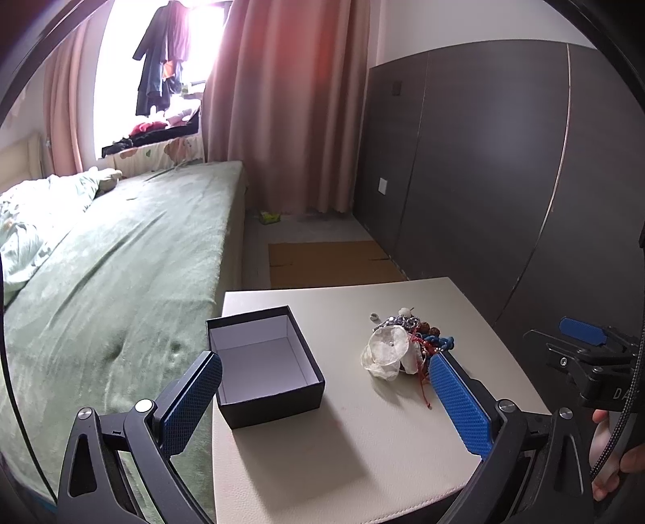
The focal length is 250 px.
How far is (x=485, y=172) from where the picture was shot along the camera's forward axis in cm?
66.2

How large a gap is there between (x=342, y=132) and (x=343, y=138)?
0.155 ft

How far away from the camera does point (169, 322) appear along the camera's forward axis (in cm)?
32.6

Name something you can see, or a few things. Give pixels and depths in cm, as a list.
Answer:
- bed [121, 262]: 44.1 cm

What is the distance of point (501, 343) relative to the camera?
33.3cm

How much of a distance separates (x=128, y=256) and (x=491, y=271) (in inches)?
42.12

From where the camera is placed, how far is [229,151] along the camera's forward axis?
138.3 cm

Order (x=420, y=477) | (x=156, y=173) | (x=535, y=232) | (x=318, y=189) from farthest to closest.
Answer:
(x=318, y=189)
(x=156, y=173)
(x=535, y=232)
(x=420, y=477)

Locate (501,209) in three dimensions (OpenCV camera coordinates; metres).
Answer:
(0.572, -0.227, 0.631)

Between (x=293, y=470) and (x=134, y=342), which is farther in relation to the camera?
(x=134, y=342)

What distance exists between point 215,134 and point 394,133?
3.628 feet

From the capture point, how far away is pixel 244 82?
1102 mm

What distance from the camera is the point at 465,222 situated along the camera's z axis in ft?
2.64

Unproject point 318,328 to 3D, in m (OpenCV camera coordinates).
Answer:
(-0.008, 0.071, 0.356)

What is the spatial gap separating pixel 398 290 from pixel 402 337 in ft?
0.52

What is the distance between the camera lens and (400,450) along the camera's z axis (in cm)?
21.1

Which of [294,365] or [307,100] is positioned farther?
[307,100]

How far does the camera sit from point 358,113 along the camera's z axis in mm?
1394
